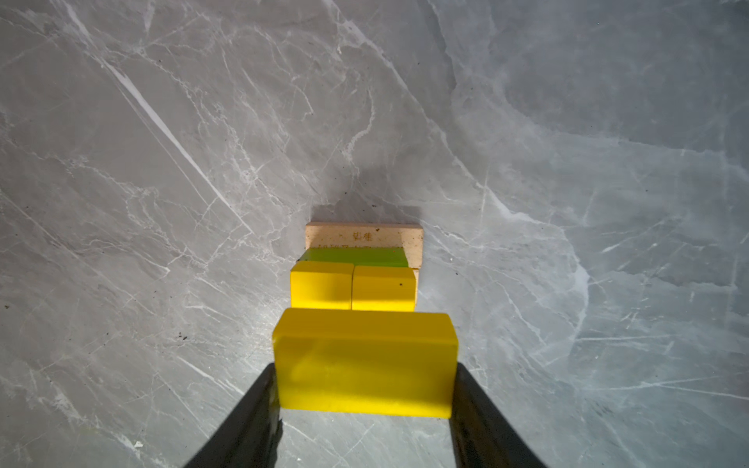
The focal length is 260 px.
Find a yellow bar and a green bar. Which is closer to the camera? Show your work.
Yellow bar: pixel (365, 361), depth: about 8.4 cm
Green bar: pixel (370, 256), depth: about 15.0 cm
Depths: 8.4 < 15.0
Closer: yellow bar
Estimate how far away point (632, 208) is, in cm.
17.1
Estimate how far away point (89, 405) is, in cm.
21.5
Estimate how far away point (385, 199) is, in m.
0.176
